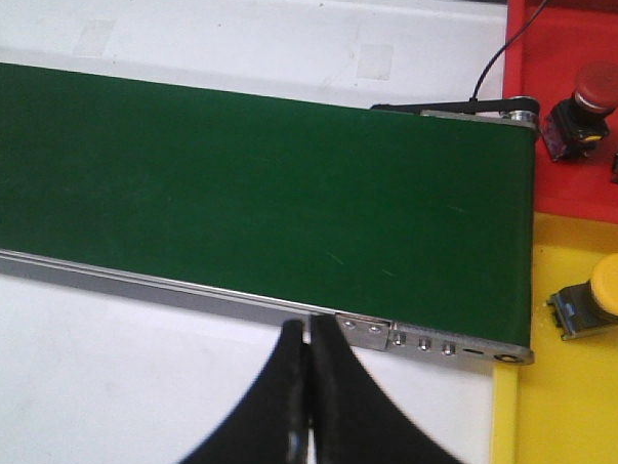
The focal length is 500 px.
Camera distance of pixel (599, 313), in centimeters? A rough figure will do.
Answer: 30
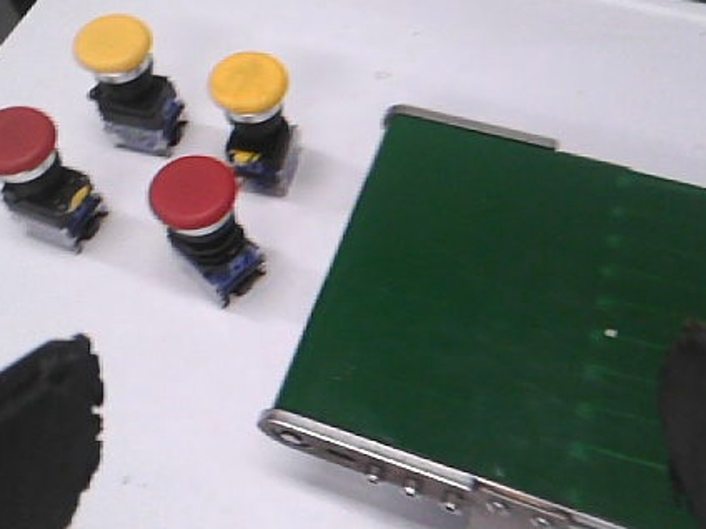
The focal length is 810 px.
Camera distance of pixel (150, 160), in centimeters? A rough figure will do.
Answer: 45
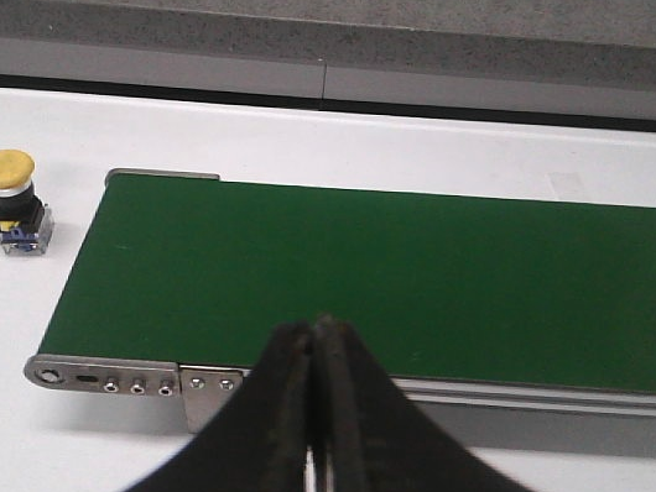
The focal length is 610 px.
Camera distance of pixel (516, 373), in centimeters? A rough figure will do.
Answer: 33
